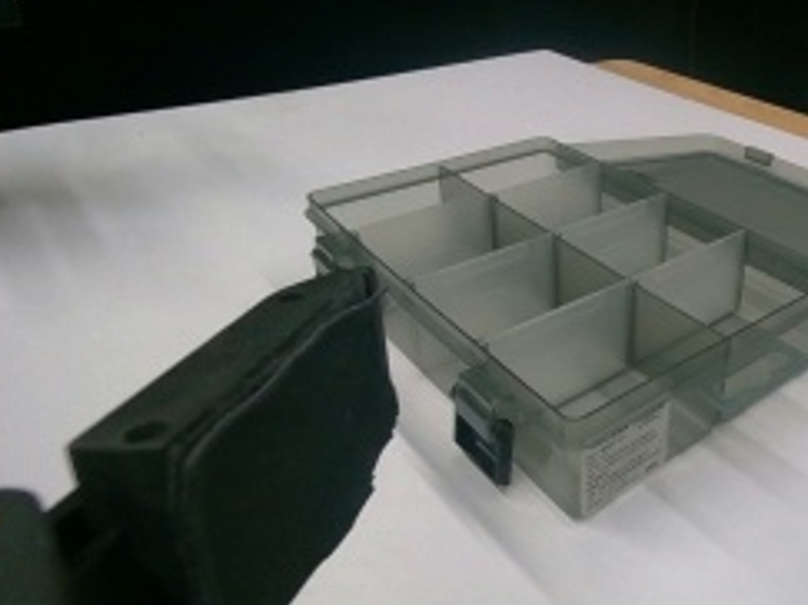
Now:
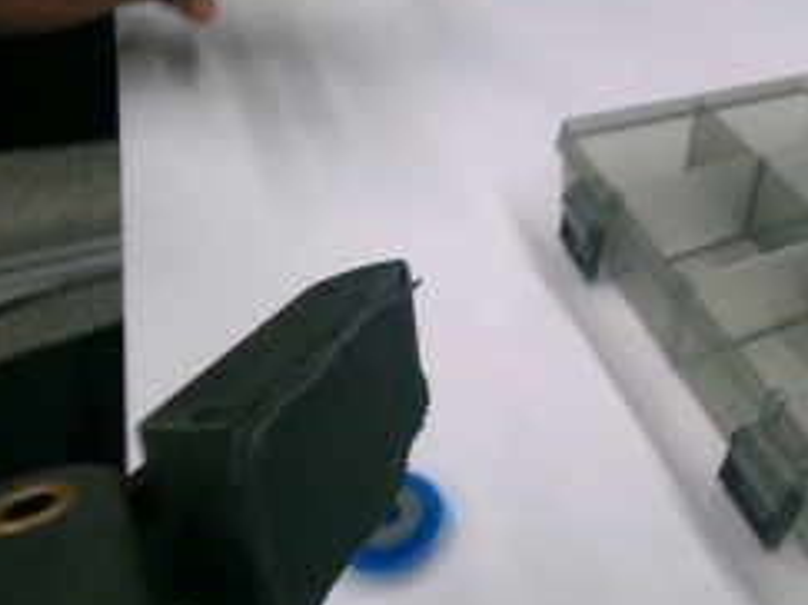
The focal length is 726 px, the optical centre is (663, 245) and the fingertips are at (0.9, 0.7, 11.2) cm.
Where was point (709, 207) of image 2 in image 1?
[453, 242]
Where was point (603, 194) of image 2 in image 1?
[342, 236]
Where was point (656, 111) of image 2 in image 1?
[401, 178]
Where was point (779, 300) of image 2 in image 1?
[513, 299]
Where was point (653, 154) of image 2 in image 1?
[401, 212]
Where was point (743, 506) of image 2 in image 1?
[477, 458]
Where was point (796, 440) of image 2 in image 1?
[498, 376]
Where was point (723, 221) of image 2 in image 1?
[470, 256]
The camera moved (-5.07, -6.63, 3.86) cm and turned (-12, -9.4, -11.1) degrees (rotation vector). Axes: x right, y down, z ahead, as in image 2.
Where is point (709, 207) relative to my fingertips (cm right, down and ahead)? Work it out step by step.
Same point in image 1: (453, 242)
Lens distortion: small
Corrected for the turn = (453, 242) rotated by (12, 9.4, 11.1) degrees = (592, 62)
Shift in y = 62 - 207 = -145 px
Pixels from centre = 62 - 245 = -183 px
Depth = (focal length * move down - pixels from centre * move ahead) / shift = (726 * (-6.63) - (-183) * 3.86) / (-145) = (-4813.38 - (-706.38)) / (-145) = -4107 / (-145) = 28.3 cm
Right of the camera = (x - centre x) * depth / focal length = (709 - 663) * 28.3 / 726 = 1.8 cm
Down from the camera = (y - centre y) * depth / focal length = (207 - 245) * 28.3 / 726 = -1.5 cm
From the fingertips = (right, down, depth) - fingertips = (1.8, -1.5, 28.3) - (0.9, 0.7, 11.2) = (0.9, -2.2, 17.1) cm
Would the fingertips close on that exact spot? no
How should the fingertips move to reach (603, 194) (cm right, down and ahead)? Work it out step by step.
Same point in image 1: (342, 236)
Lens distortion: small
Corrected for the turn = (342, 236) rotated by (12, 9.4, 11.1) degrees = (490, 37)
Shift in y = 37 - 194 = -157 px
Pixels from centre = 37 - 245 = -208 px
Depth = (focal length * move down - pixels from centre * move ahead) / shift = (726 * (-6.63) - (-208) * 3.86) / (-157) = (-4813.38 - (-802.88)) / (-157) = -4010.5 / (-157) = 25.5 cm
Right of the camera = (x - centre x) * depth / focal length = (603 - 663) * 25.5 / 726 = -2.1 cm
Down from the camera = (y - centre y) * depth / focal length = (194 - 245) * 25.5 / 726 = -1.8 cm
From the fingertips = (right, down, depth) - fingertips = (-2.1, -1.8, 25.5) - (0.9, 0.7, 11.2) = (-3.0, -2.5, 14.3) cm
Would the fingertips close on that exact spot? no
